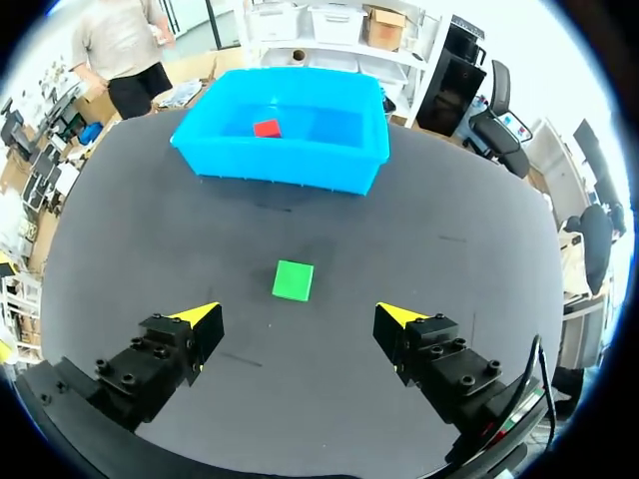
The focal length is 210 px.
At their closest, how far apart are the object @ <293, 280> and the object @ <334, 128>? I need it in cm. 8.7
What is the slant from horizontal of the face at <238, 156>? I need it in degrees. 89
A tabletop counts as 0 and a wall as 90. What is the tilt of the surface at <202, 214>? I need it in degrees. 0
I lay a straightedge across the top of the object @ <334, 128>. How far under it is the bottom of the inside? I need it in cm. 6.7
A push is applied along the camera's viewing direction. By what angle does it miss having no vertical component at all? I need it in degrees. 70
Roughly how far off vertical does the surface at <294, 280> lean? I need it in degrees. 89
